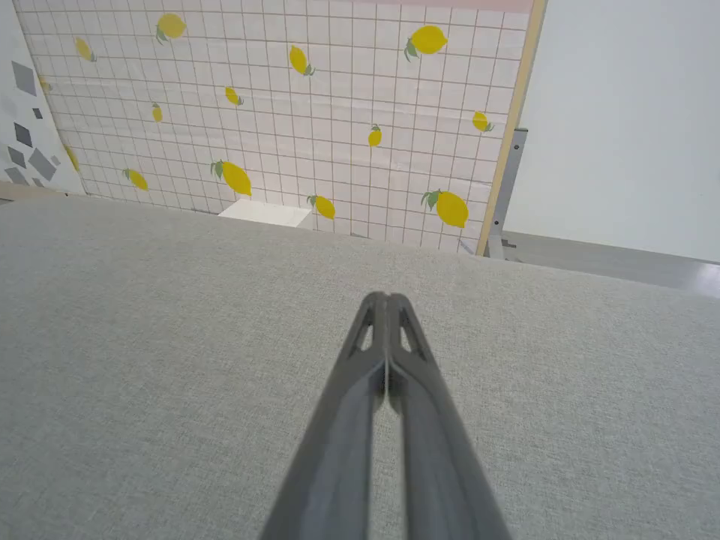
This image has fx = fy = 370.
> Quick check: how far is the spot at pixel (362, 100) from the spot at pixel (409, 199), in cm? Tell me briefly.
About 25.5 cm.
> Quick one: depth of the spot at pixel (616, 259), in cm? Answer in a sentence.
Its depth is about 104.8 cm.
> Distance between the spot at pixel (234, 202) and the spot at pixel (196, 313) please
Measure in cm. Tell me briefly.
About 81.8 cm apart.
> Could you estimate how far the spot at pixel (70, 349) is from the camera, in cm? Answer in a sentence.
The spot at pixel (70, 349) sits about 29.3 cm away.
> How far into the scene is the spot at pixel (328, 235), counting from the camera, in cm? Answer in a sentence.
The depth is 47.0 cm.
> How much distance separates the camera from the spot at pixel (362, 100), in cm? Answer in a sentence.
The spot at pixel (362, 100) sits about 83.3 cm away.
